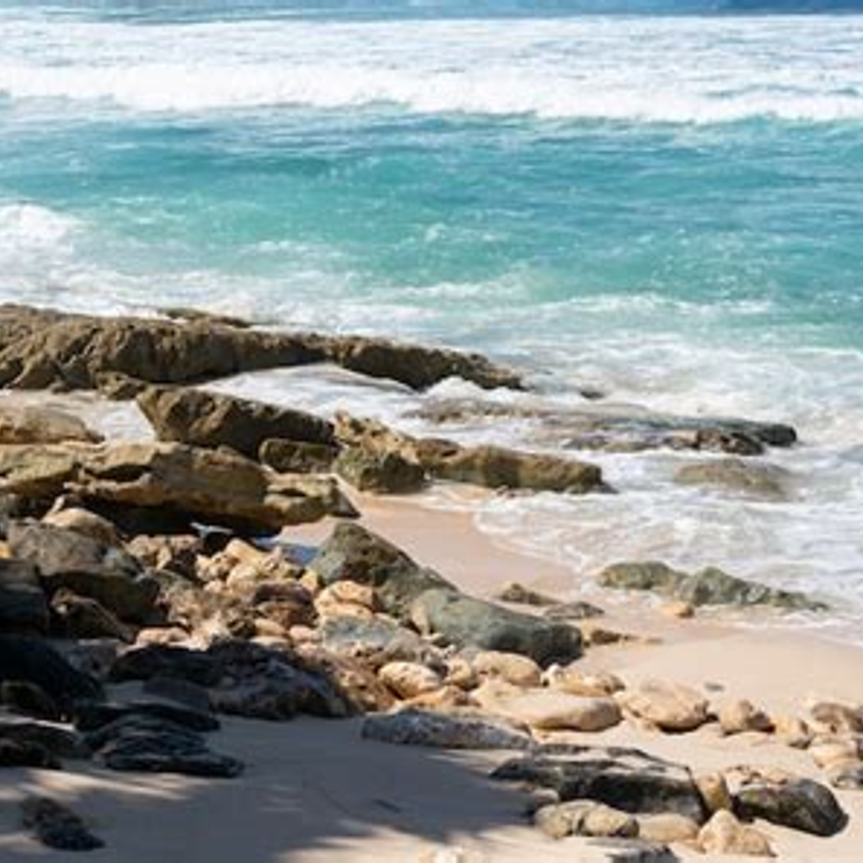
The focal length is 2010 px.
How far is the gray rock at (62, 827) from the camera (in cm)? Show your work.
Edges: (26, 798), (95, 850)
Actual size ≈ 19.4 cm
Apparent size = sqrt((95 - 26)^2 + (850 - 798)^2) = 86 px
Depth = focal length * actual size / apparent size = 2010 * 19.4 / 86 = 453.4 cm
